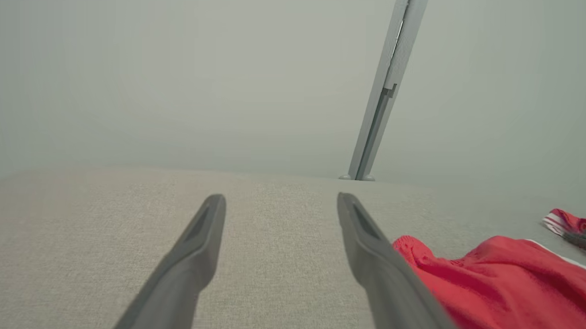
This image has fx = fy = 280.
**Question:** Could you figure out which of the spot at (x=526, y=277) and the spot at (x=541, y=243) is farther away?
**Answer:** It's the spot at (x=541, y=243).

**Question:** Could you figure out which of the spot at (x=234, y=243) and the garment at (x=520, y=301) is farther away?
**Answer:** It's the spot at (x=234, y=243).

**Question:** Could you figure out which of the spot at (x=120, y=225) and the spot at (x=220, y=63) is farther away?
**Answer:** It's the spot at (x=220, y=63).

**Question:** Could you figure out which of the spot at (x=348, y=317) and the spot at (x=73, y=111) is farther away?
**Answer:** It's the spot at (x=73, y=111).

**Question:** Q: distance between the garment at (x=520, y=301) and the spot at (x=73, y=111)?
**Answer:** They're about 0.800 metres apart.

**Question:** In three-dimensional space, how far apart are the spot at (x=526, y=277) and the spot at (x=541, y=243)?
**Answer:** That's roughly 0.206 metres.

